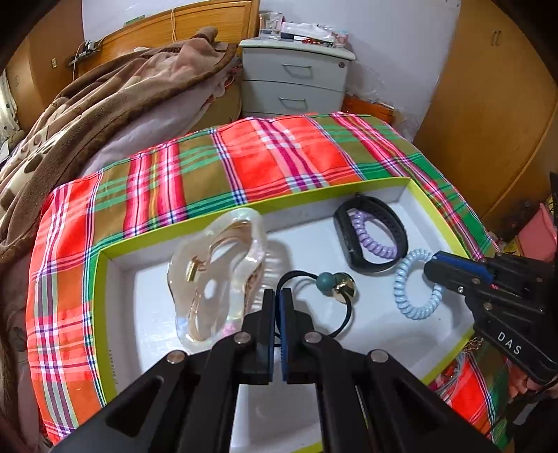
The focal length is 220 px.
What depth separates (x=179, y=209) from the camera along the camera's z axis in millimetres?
171

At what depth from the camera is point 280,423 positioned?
95 mm

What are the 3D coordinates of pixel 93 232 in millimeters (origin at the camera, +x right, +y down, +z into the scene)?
(-181, -7, 156)

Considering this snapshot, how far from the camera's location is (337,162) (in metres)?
0.22

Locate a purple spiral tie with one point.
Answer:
(371, 240)

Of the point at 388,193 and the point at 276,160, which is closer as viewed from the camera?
the point at 388,193

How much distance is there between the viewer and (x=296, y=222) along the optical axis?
169mm

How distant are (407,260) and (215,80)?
709mm

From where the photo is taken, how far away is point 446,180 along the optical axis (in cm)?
24.3

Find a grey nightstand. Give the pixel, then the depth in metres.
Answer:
[296, 80], 0.620 metres

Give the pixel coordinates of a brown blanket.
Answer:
[87, 115]

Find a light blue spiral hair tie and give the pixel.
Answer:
[417, 286]

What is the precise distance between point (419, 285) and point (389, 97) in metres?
1.27

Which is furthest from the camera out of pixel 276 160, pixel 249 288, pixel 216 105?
pixel 216 105

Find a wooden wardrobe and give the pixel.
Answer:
[488, 105]

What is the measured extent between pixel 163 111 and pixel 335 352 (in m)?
0.52

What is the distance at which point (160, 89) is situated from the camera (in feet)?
1.19

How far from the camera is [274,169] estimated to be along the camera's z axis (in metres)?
0.20

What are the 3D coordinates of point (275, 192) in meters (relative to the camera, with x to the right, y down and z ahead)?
(0.000, -0.042, 0.191)

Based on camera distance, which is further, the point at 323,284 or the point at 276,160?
the point at 276,160

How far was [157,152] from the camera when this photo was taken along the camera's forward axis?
0.721 feet

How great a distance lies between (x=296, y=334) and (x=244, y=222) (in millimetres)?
73
